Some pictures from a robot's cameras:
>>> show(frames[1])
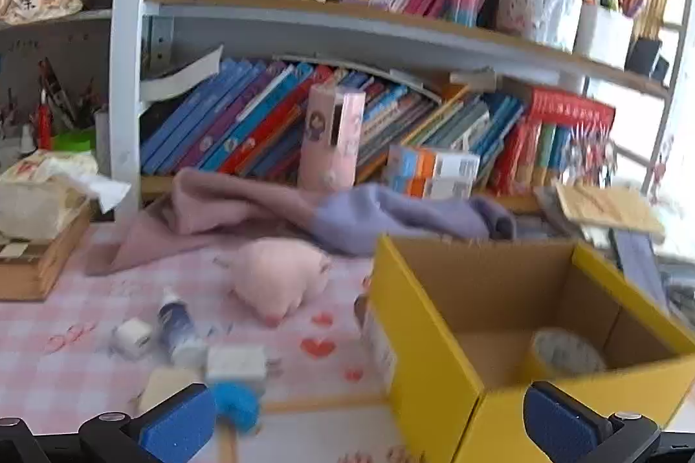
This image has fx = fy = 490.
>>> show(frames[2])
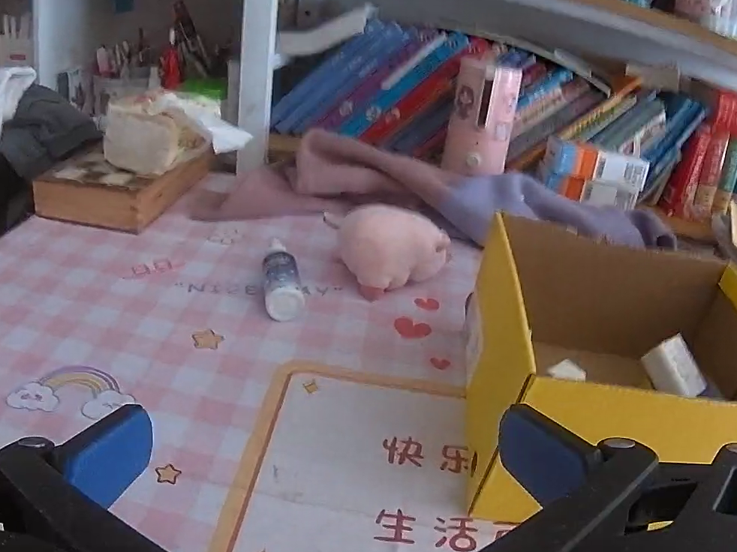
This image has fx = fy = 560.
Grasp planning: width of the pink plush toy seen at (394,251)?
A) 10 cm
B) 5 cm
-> A) 10 cm
